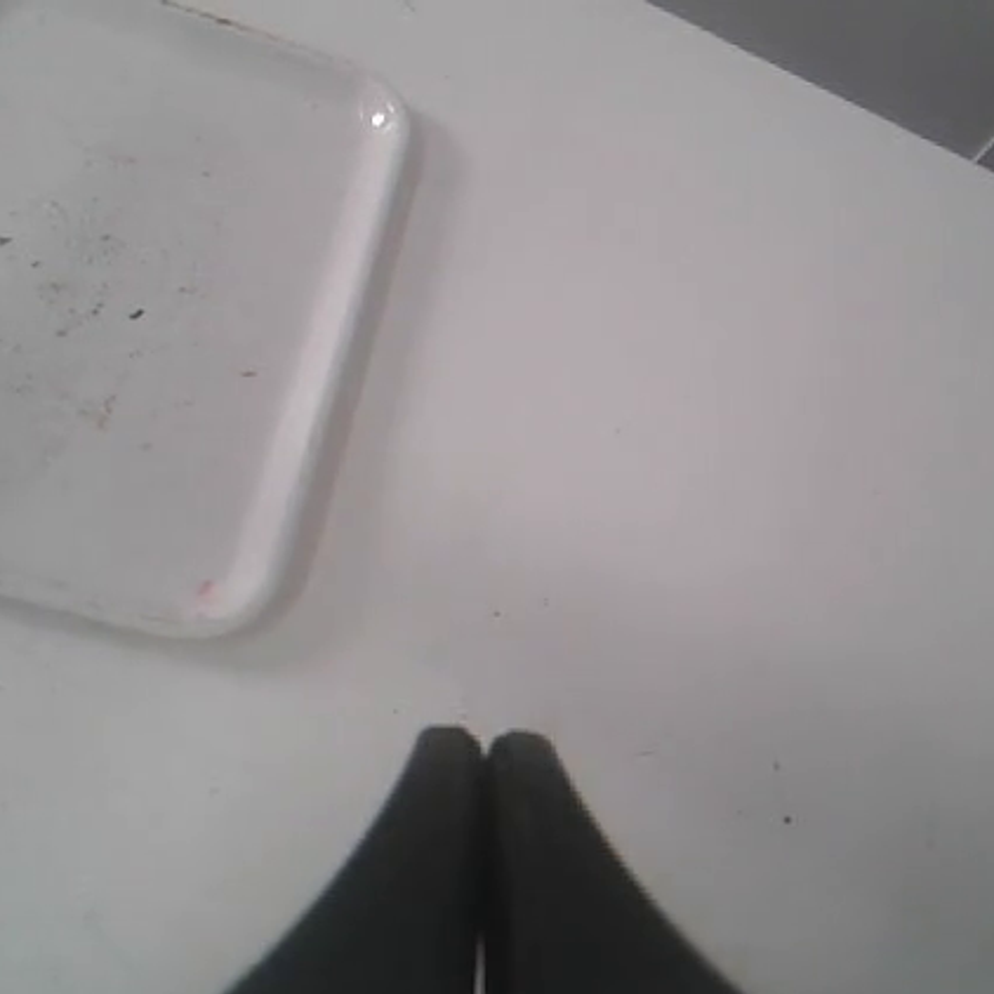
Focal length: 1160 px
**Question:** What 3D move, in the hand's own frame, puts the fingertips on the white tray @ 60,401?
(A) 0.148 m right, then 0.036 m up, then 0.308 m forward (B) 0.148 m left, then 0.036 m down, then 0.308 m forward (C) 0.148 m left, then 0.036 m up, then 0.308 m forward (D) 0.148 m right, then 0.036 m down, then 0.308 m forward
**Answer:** B

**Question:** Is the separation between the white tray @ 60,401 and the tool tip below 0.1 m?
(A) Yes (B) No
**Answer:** B

